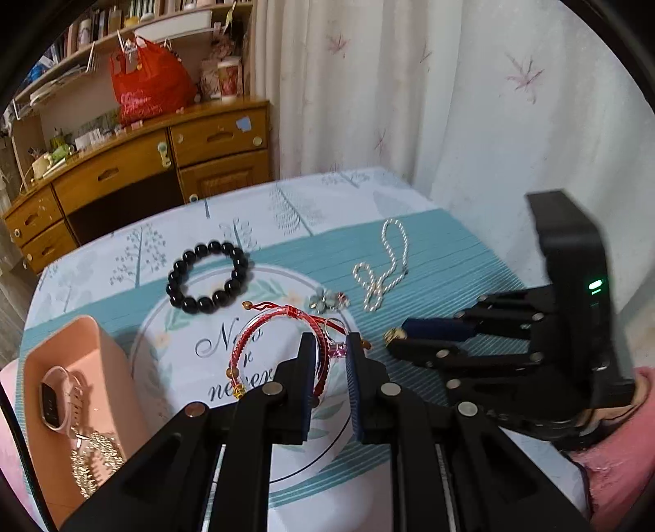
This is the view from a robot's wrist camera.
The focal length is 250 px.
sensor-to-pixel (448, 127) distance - 283 mm
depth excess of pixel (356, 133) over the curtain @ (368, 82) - 102 mm
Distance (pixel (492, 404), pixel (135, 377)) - 248 mm
